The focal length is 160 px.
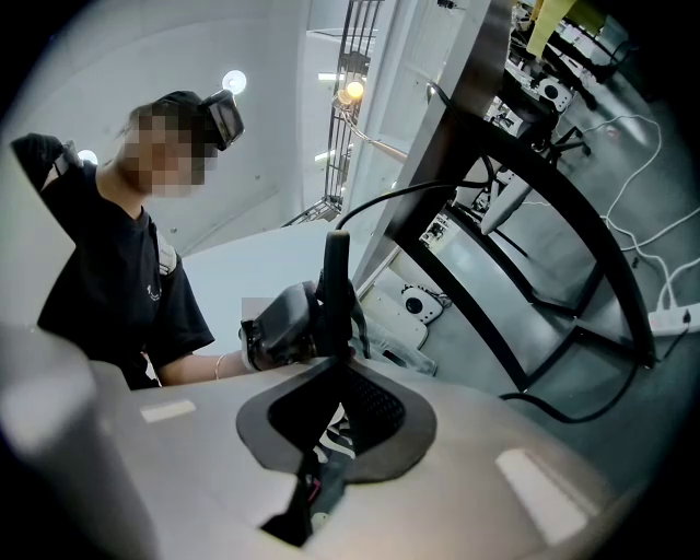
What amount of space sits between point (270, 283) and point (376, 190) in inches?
166.12

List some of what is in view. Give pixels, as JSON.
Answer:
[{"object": "power strip", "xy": [672, 318]}]

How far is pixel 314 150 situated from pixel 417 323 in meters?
6.057

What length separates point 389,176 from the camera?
14.961 feet

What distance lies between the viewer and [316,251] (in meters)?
2.274

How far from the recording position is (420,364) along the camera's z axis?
92.6 cm

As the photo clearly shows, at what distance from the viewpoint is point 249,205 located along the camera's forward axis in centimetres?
507.6

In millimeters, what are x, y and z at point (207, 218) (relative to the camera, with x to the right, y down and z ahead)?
(-4303, -1766, 4109)

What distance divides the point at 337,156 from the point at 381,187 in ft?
5.457

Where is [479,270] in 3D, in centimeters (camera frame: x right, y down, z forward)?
(127.1, -4.1, 132.5)

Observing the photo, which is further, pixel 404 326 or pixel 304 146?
pixel 304 146

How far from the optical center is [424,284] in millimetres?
1688

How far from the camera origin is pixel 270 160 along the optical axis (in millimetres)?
4303

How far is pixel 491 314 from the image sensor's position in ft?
2.708

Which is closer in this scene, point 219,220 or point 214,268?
point 214,268

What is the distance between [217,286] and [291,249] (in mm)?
1082

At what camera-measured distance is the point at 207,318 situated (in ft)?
5.101

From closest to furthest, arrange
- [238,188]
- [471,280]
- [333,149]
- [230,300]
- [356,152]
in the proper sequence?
[471,280] < [230,300] < [356,152] < [333,149] < [238,188]
